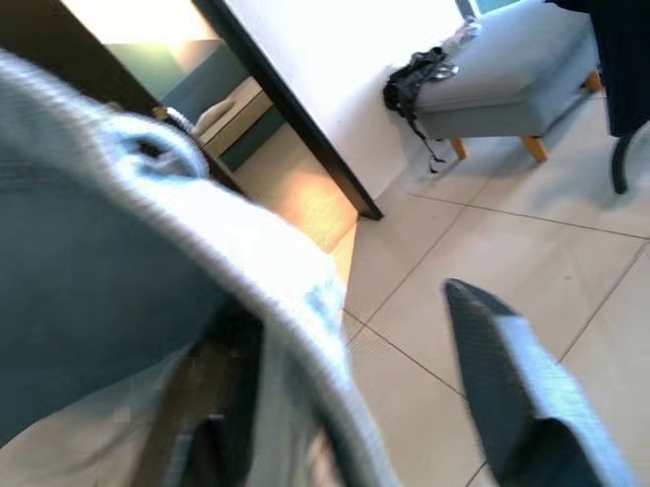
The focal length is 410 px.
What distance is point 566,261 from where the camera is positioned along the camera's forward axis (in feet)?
3.167

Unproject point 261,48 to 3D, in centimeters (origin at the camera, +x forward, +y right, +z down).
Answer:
(120.4, -18.5, -55.2)

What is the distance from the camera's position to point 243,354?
0.075 m

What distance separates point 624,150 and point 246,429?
1138 millimetres

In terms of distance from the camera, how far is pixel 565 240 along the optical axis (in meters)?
0.997

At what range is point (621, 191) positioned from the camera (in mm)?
987

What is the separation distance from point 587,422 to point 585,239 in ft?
3.513

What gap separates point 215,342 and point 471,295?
0.058 meters

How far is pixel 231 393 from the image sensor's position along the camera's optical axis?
69mm

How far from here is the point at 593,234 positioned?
0.968m

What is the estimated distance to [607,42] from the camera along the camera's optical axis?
2.671 feet

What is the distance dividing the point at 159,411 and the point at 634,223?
1.130 meters

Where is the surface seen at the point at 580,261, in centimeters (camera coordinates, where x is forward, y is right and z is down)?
(94.8, 58.8, 5.6)

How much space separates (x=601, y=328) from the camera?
0.849 metres

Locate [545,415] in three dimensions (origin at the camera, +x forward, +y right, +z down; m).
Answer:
(0.066, 0.035, 0.029)

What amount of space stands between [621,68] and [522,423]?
1008mm

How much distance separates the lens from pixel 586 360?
2.727 ft

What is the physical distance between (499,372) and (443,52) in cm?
142.8
